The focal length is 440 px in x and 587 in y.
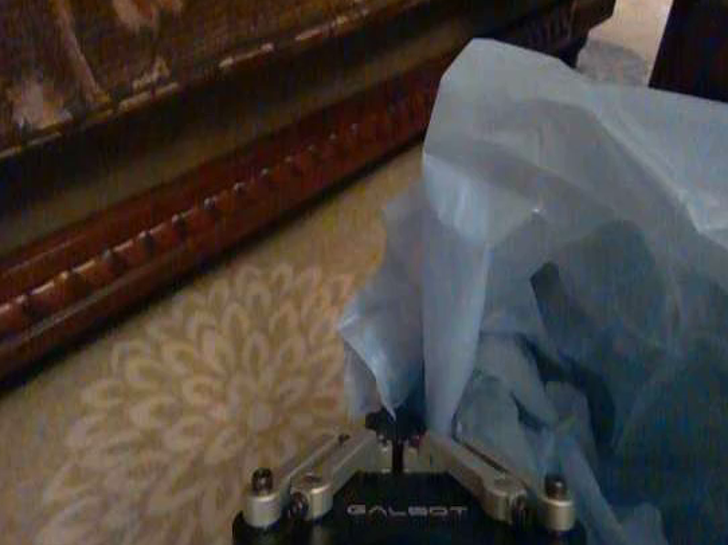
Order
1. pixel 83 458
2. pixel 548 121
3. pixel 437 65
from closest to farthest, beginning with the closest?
pixel 548 121
pixel 83 458
pixel 437 65

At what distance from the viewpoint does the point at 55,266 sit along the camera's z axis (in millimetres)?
453

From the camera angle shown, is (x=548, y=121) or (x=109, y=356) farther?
(x=109, y=356)

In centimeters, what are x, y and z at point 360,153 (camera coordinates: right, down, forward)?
(-0.5, -14.2, 69.7)

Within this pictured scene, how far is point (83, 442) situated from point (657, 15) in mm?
1814

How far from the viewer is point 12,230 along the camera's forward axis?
42.7 cm

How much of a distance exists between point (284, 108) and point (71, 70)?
28.1 centimetres

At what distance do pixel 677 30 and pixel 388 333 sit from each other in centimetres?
49.1

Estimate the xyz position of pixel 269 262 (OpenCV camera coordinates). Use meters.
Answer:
(-0.147, -0.012, 0.687)

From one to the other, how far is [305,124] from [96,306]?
1.027 ft

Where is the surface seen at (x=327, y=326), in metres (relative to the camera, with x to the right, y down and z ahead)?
(-0.050, 0.056, 0.599)

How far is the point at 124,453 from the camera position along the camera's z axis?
0.48m

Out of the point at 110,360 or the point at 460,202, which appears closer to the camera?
the point at 460,202

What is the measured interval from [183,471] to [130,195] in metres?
0.24

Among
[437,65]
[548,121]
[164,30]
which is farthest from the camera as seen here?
[437,65]

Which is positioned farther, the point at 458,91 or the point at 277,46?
the point at 277,46

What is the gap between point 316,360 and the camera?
564 mm

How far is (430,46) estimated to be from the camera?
0.75 metres

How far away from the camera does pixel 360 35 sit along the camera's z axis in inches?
25.02

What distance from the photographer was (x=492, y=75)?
6.37 inches

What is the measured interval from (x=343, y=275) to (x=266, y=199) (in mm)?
143

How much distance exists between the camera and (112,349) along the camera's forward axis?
1.889 feet

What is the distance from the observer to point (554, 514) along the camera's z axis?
0.12m
